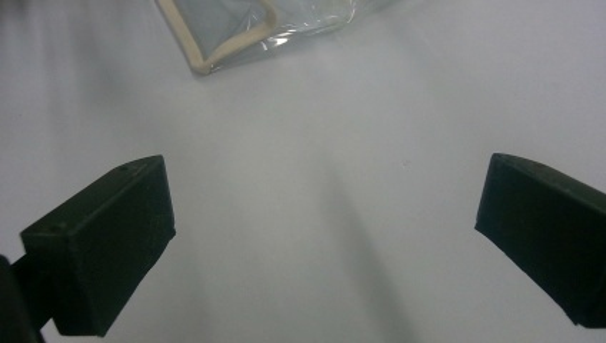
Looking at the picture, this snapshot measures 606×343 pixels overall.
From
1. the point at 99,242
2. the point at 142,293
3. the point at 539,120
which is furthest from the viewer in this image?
the point at 539,120

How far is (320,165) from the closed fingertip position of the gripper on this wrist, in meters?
0.09

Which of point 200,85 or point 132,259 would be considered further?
point 200,85

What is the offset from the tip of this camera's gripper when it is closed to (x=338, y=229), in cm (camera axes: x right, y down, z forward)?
(1.2, 2.7, 6.8)

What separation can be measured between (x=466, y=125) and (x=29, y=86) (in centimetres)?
32.2

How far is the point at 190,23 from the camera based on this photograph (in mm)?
250

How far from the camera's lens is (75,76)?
0.785 feet

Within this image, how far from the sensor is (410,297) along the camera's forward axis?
0.535 ft

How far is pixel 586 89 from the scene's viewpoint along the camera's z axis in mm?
206

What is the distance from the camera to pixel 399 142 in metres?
0.20

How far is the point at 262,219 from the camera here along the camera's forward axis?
185 mm

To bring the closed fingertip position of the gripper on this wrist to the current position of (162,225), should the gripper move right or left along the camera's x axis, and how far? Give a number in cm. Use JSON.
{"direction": "left", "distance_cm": 4.7}

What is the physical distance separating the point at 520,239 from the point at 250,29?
210 millimetres

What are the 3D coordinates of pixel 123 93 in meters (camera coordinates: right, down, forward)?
(-0.133, -0.058, 0.229)

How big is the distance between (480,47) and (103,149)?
0.910 ft

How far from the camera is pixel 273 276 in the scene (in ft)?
0.56

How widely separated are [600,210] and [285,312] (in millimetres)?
141

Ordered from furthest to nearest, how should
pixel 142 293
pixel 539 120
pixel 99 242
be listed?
pixel 539 120, pixel 142 293, pixel 99 242

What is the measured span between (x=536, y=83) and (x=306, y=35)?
16.6cm

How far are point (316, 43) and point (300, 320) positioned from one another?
19.1cm

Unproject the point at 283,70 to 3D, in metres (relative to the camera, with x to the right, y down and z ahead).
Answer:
(-0.014, -0.074, 0.228)

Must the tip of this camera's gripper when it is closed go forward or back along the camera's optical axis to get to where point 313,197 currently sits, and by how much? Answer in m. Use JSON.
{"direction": "forward", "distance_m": 0.076}

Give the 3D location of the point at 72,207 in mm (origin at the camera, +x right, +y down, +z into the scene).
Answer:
(-46, 7, 62)

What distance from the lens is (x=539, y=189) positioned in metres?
0.07

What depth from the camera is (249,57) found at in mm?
234

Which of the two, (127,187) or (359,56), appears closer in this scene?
(127,187)

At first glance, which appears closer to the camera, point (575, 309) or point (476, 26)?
point (575, 309)
